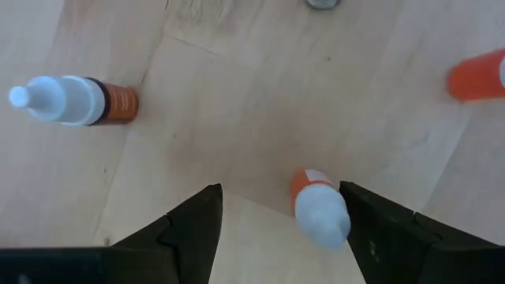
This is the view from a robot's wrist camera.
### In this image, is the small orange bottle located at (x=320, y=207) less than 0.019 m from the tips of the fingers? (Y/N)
N

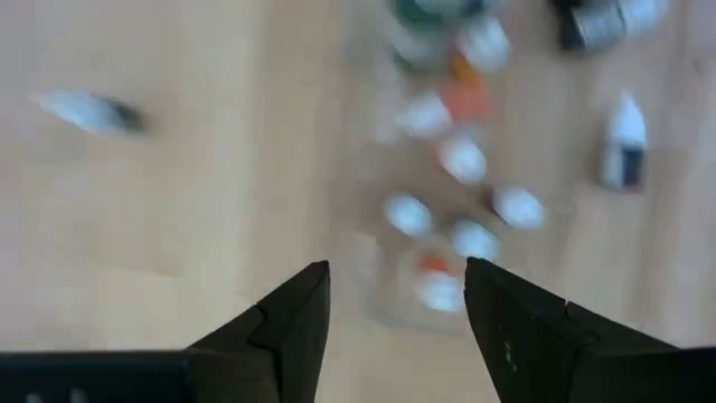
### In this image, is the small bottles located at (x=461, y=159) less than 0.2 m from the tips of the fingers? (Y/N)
Y

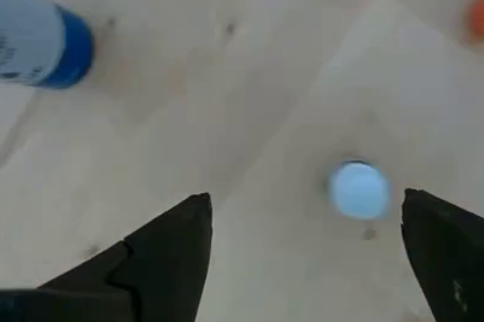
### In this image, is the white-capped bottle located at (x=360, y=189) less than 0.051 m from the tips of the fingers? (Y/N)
Y

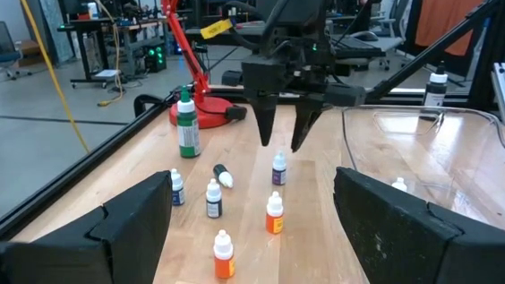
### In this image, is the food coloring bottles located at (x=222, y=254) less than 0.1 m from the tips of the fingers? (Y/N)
N

